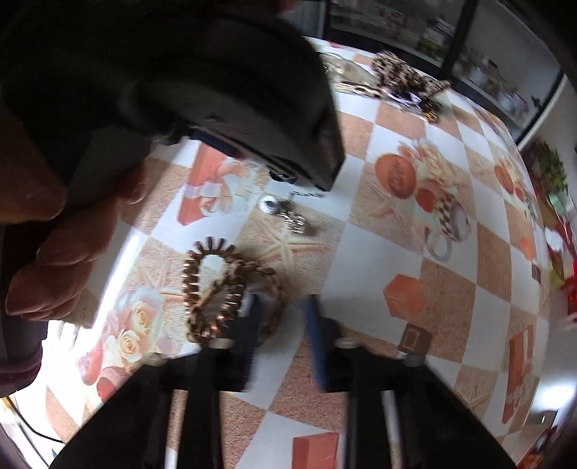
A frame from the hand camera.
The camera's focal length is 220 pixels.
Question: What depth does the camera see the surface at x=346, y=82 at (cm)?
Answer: I'd say 22.8 cm.

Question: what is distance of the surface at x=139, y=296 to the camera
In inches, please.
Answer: That's 5.1 in.

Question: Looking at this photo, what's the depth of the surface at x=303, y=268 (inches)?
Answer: Roughly 5.4 in.

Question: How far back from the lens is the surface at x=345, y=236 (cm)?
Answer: It's about 14.6 cm away.

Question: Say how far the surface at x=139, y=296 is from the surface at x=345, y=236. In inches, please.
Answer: Close to 5.9 in.

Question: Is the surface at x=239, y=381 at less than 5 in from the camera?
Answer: Yes

